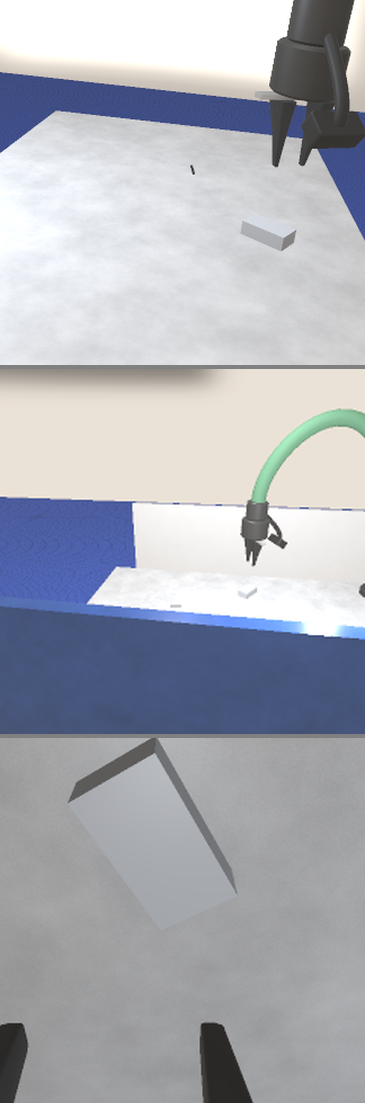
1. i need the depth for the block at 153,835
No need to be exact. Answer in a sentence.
The depth is 153 mm.
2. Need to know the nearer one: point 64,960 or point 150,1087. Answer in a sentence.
Point 64,960 is in front.
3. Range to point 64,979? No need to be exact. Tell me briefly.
About 218 mm.
